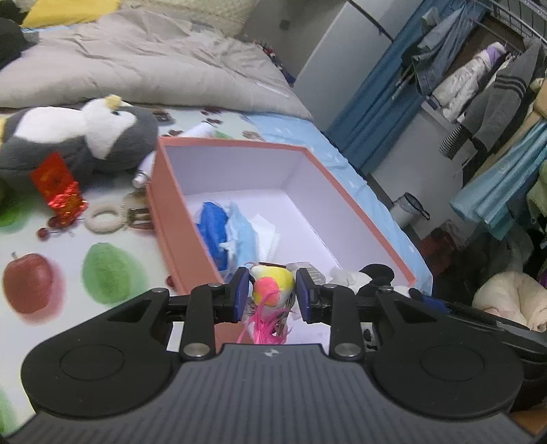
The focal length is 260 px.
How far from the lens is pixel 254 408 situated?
41mm

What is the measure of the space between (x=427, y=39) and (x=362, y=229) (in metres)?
1.318

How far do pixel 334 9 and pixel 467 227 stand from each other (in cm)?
199.3

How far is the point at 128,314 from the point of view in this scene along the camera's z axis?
7.6 cm

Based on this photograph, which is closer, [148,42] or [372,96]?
[148,42]

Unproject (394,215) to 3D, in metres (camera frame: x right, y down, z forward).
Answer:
(1.041, 0.010, 2.024)

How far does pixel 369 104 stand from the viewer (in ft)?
7.090

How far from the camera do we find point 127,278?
286 millimetres

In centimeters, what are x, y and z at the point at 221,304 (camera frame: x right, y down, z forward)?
(-2.1, 3.6, 9.7)

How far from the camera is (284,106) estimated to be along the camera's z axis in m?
0.919

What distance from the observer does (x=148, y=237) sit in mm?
346

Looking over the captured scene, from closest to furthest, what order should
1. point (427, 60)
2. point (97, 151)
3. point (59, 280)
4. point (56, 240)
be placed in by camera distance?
point (59, 280)
point (56, 240)
point (97, 151)
point (427, 60)

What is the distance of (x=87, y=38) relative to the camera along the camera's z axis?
540 mm

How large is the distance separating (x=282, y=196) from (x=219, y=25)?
5.638 feet

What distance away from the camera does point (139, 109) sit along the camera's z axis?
371mm

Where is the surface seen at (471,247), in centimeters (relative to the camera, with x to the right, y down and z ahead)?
(129.3, 21.5, 128.9)

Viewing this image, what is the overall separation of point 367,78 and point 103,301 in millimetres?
2559

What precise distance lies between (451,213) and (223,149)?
2146 mm

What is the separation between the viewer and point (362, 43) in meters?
1.709

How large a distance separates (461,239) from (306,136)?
1350mm

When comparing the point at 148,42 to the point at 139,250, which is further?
the point at 148,42

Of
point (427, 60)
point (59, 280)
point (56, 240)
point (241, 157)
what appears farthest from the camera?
point (427, 60)

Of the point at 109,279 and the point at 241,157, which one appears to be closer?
the point at 109,279
